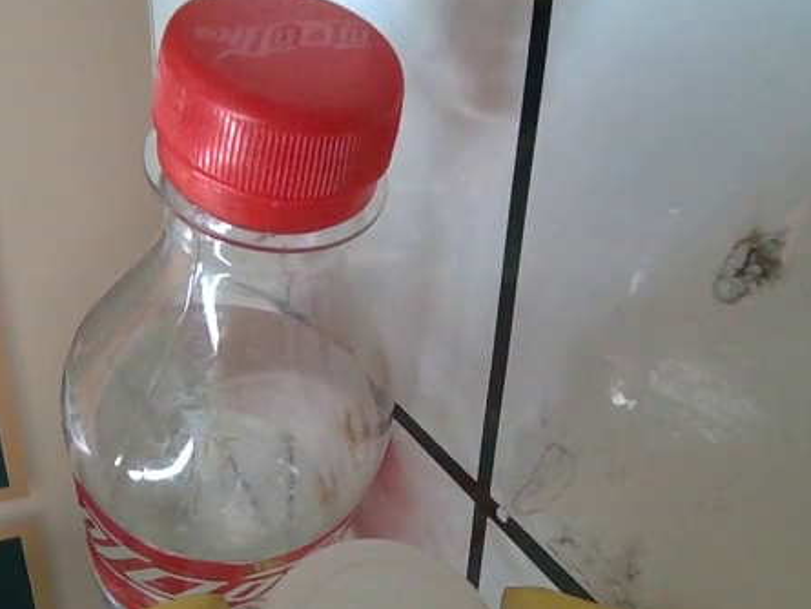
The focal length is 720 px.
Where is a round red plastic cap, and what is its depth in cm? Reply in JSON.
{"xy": [277, 82], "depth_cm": 7.8}
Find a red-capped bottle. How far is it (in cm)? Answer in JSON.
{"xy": [228, 402], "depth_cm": 11.5}
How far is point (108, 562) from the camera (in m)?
0.139
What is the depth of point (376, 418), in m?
0.133
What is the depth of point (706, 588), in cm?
7.9
